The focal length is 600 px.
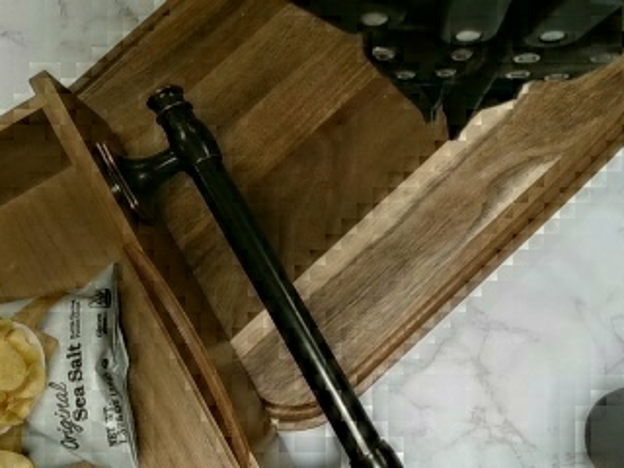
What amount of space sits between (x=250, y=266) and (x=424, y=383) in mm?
160

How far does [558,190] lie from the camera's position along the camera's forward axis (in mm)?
429

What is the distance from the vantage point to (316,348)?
35.4 cm

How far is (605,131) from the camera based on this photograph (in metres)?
0.433

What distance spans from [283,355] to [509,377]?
0.161m

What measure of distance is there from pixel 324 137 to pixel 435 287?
5.33 inches

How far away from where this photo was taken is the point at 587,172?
43.0cm

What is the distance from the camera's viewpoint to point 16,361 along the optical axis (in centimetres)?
37.3

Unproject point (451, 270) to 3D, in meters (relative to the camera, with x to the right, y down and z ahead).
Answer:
(0.099, 0.026, 0.426)

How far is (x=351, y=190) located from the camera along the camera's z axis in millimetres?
436

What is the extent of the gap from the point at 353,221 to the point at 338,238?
0.056ft

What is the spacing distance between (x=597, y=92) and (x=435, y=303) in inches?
7.68

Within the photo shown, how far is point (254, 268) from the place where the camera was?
36.2 centimetres

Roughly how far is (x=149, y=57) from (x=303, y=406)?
280mm

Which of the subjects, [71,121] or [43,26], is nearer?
[71,121]

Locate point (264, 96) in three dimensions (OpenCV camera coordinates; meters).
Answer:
(-0.036, -0.102, 0.448)

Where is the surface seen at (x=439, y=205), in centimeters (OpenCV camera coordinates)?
(9.2, -2.0, 43.1)

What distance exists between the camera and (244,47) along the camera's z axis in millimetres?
453

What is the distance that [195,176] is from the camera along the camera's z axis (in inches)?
14.54
